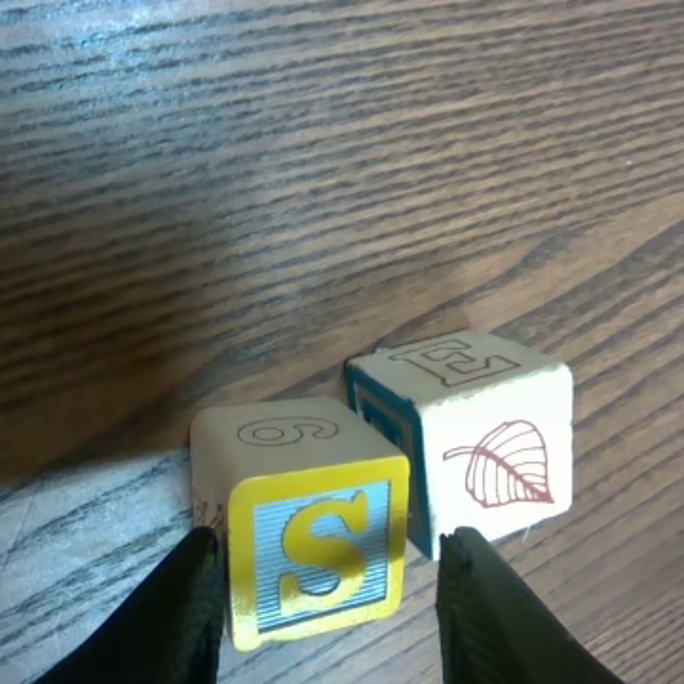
**Is a rightward move in the image the correct choice for getting from the yellow-faced block at 299,474 to the faint drawing at 506,466?**
yes

**To pass between the yellow-faced block at 299,474 and the faint drawing at 506,466 without going around either, which side of the yellow-faced block at 299,474 should the fingers skim past, left or right?**
right

